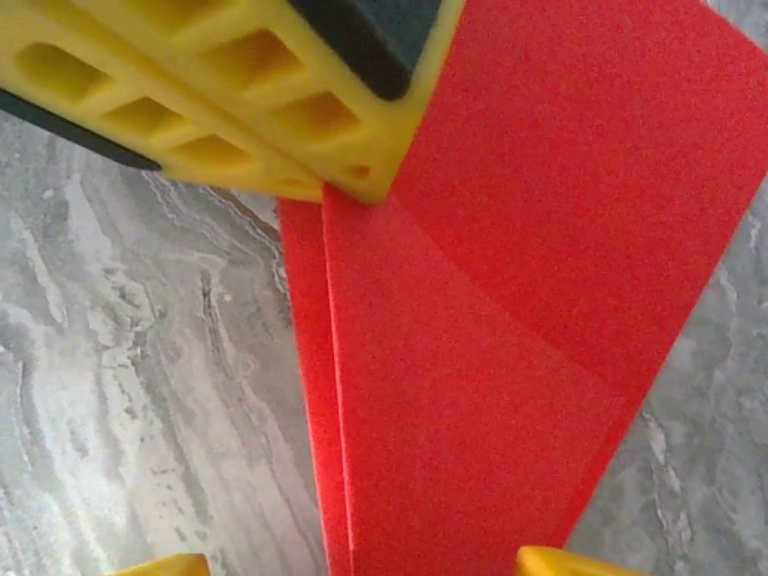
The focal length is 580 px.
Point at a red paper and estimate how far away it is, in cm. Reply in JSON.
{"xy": [491, 317], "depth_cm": 11.1}
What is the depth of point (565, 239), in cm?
12.0
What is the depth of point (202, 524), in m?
0.116
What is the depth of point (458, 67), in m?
0.129
